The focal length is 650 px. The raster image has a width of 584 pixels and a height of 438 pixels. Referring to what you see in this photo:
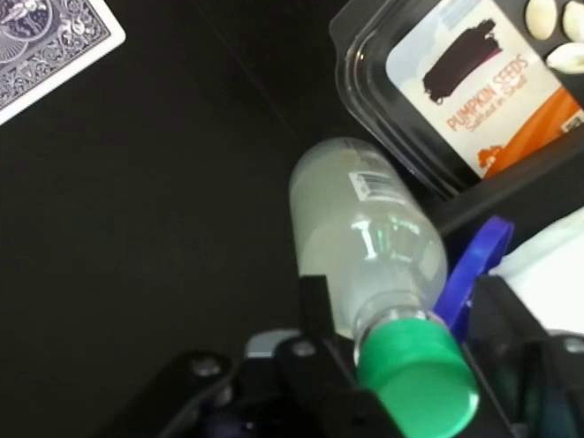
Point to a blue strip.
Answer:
[479,269]

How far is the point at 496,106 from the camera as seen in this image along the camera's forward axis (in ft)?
0.920

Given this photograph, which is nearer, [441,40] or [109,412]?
[441,40]

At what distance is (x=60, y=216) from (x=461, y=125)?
0.187 m

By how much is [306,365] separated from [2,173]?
22.4 cm

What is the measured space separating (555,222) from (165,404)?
0.193 metres

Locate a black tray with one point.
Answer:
(364, 86)

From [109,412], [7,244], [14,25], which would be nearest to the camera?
[14,25]

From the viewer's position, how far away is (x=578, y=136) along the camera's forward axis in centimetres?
26.1

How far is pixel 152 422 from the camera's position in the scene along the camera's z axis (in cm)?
10.1

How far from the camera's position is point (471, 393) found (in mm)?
141

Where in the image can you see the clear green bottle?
(367,228)

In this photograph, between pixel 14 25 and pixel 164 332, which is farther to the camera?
pixel 164 332

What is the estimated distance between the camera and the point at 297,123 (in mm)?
288

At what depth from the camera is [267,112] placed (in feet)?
0.939

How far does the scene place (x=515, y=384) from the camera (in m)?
0.137

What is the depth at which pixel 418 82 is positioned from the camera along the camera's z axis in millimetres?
277

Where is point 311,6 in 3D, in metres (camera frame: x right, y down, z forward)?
(0.008, -0.088, 0.271)

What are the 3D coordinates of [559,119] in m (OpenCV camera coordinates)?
(0.115, -0.043, 0.282)

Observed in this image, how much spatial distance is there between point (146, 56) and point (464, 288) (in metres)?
0.163
